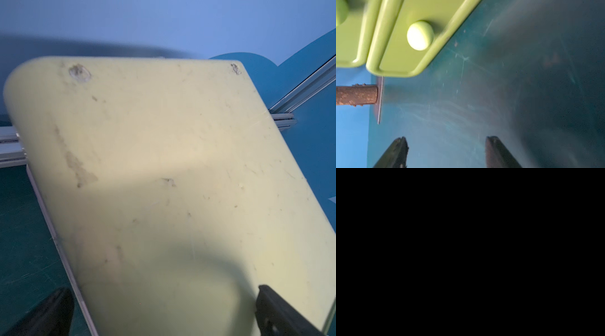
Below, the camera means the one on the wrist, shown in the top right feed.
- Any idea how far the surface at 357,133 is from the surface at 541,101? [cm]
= 80.7
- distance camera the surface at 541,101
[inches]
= 3.7
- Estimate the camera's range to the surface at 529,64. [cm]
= 9.9
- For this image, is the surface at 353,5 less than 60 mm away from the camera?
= No
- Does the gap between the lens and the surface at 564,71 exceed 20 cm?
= No
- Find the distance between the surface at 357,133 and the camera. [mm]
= 651
